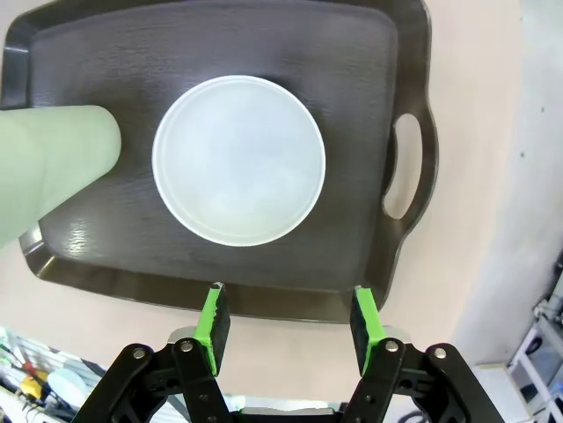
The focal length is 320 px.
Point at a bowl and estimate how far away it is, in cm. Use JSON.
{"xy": [238, 159], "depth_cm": 24.5}
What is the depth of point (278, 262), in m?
0.288
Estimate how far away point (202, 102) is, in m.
0.208
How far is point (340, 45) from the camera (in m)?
0.218
